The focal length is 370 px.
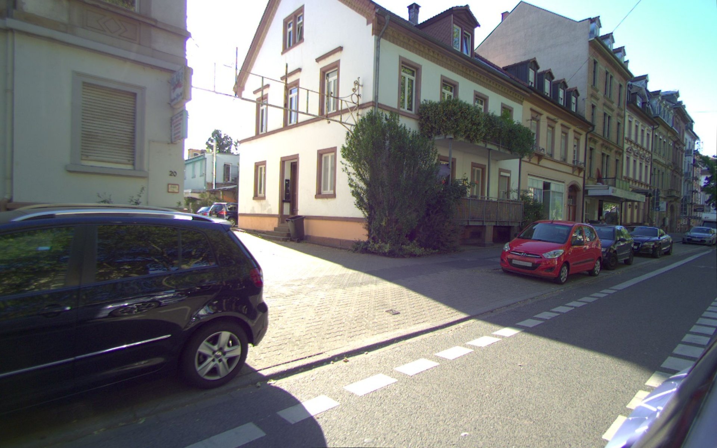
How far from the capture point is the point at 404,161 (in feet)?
38.7

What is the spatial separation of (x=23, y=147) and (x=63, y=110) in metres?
1.01

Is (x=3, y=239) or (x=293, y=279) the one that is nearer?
(x=3, y=239)

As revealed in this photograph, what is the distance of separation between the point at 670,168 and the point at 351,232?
51.7 meters

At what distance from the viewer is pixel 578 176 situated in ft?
87.9

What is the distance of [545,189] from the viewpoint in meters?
23.2

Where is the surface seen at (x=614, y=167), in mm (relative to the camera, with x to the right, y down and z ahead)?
(22836, -4371, 32394)

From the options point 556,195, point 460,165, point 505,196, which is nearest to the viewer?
point 460,165

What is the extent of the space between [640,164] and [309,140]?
37836 mm

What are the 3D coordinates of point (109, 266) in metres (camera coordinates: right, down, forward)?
(-1.94, 0.35, 2.95)

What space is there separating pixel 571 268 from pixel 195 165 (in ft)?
122

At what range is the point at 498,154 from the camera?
59.2 feet

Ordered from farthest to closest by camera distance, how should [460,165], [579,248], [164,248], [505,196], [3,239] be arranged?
[505,196] > [460,165] > [579,248] > [164,248] > [3,239]

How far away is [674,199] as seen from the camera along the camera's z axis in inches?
1890

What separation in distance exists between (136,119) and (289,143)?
9504 mm

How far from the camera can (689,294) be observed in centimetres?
795

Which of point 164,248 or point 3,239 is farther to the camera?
point 164,248

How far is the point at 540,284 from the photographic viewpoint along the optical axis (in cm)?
884

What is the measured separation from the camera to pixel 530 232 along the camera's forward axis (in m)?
10.2

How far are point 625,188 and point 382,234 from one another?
25.3 m

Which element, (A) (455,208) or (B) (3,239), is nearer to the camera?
(B) (3,239)

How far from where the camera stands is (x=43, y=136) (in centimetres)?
741

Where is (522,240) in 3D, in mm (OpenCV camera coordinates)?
(4549, 533, 9955)
